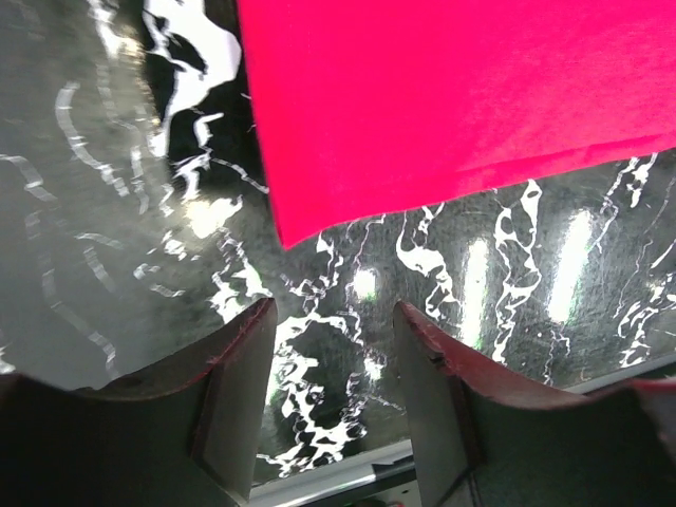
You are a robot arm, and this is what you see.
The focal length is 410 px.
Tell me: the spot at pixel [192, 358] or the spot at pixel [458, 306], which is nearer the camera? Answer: the spot at pixel [192, 358]
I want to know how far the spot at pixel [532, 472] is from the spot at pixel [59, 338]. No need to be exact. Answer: approx. 20 cm
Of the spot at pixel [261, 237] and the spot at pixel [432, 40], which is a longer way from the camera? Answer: the spot at pixel [261, 237]
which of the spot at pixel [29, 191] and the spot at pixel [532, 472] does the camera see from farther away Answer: the spot at pixel [29, 191]
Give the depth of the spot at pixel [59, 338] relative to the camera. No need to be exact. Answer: approx. 18 cm
